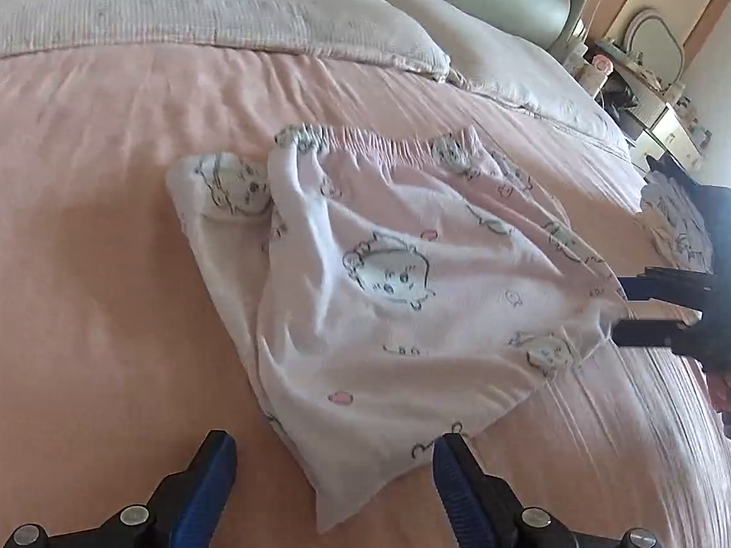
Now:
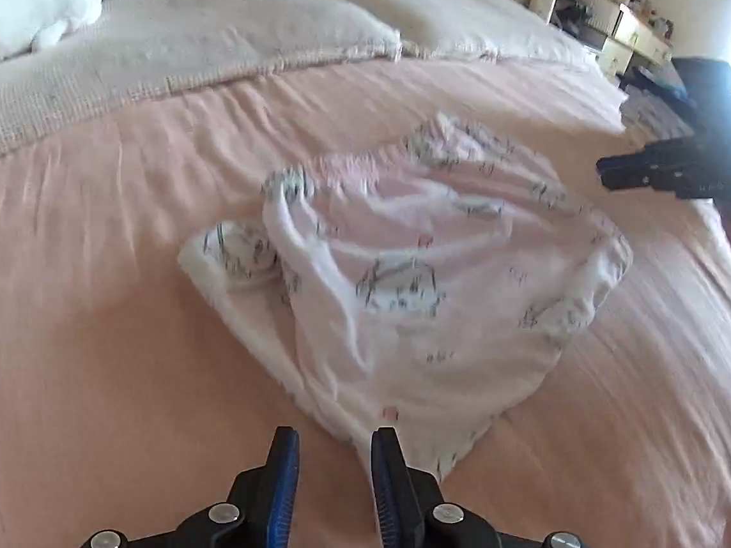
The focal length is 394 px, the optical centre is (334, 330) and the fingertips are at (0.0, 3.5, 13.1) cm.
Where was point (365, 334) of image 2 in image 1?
[340, 305]
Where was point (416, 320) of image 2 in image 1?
[398, 307]
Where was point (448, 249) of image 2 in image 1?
[450, 249]
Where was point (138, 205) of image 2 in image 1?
[146, 128]
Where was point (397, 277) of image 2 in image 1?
[391, 259]
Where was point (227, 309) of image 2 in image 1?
[197, 232]
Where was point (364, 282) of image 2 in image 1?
[355, 253]
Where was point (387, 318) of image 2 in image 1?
[368, 295]
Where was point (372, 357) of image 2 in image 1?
[341, 331]
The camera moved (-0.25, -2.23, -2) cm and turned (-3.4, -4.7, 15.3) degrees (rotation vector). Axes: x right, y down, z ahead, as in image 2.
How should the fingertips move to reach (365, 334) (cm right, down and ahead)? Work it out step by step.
Match in image 1: (340, 305)
Lens distortion: small
With the camera's turn undone = (340, 305) rotated by (3.4, 4.7, -15.3) degrees = (362, 277)
Disparity in y = 277 - 334 = -57 px
Pixels from centre = 277 - 330 = -53 px
Depth = (focal length × move down - pixels from centre × move ahead) / disparity = (394 × (-2.23) - (-53) × (-2)) / (-57) = (-878.62 - 106) / (-57) = -984.62 / (-57) = 17.3 cm
Right of the camera = (x - centre x) × depth / focal length = (365 - 334) × 17.3 / 394 = 1.4 cm
Down from the camera = (y - centre y) × depth / focal length = (334 - 330) × 17.3 / 394 = 0.2 cm
From the fingertips = (right, down, depth) - fingertips = (1.4, 0.2, 17.3) - (0.0, 3.5, 13.1) = (1.4, -3.3, 4.2) cm
Would the fingertips close on that exact spot? no
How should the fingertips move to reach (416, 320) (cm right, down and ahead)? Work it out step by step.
Match in image 1: (398, 307)
Lens distortion: small
With the camera's turn undone = (398, 307) rotated by (3.4, 4.7, -15.3) degrees = (420, 262)
Disparity in y = 262 - 320 = -58 px
Pixels from centre = 262 - 330 = -68 px
Depth = (focal length × move down - pixels from centre × move ahead) / disparity = (394 × (-2.23) - (-68) × (-2)) / (-58) = (-878.62 - 136) / (-58) = -1014.62 / (-58) = 17.5 cm
Right of the camera = (x - centre x) × depth / focal length = (416 - 334) × 17.5 / 394 = 3.6 cm
Down from the camera = (y - centre y) × depth / focal length = (320 - 330) × 17.5 / 394 = -0.4 cm
From the fingertips = (right, down, depth) - fingertips = (3.6, -0.4, 17.5) - (0.0, 3.5, 13.1) = (3.6, -3.9, 4.4) cm
Would the fingertips close on that exact spot? no
